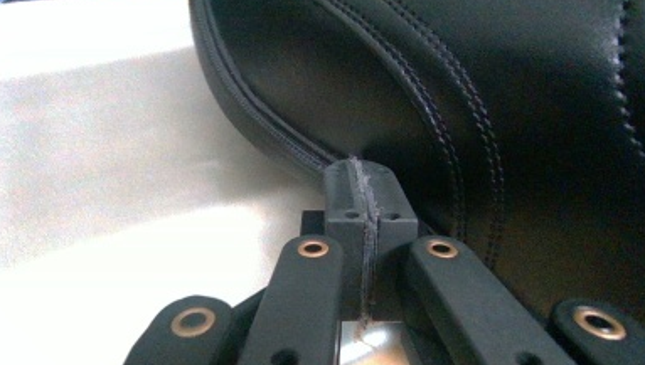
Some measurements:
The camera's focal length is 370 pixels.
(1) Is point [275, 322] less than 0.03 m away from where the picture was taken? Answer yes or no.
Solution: No.
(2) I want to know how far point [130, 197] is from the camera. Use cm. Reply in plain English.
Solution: The camera is separated from point [130, 197] by 16.9 cm.
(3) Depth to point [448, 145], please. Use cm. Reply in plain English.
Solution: The depth of point [448, 145] is 9.2 cm.
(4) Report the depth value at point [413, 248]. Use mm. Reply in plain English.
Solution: The range from the camera to point [413, 248] is 74 mm.
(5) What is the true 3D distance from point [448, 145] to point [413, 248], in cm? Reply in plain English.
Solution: The 3D distance between point [448, 145] and point [413, 248] comes to 3.2 cm.
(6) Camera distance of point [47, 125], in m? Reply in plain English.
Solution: Point [47, 125] lies at roughly 0.193 m from the camera.
